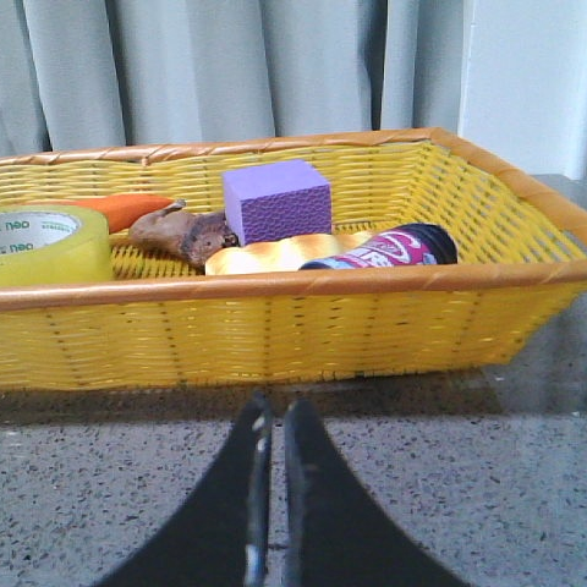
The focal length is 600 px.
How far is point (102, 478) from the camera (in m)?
0.237
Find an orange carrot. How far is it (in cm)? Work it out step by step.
Location: (122, 208)
Endpoints: (111, 195), (115, 232)
Span in the image = sqrt((115 - 111)^2 + (232 - 195)^2) = 37 px
Real span: about 2.8 cm
Depth = focal length * real span / span in the image = 600 * 2.8 / 37 = 45.4 cm
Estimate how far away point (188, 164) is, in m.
0.480
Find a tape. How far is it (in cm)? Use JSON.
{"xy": [76, 245], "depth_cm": 32.5}
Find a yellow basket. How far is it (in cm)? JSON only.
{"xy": [165, 324], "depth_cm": 24.2}
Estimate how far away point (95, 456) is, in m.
0.249
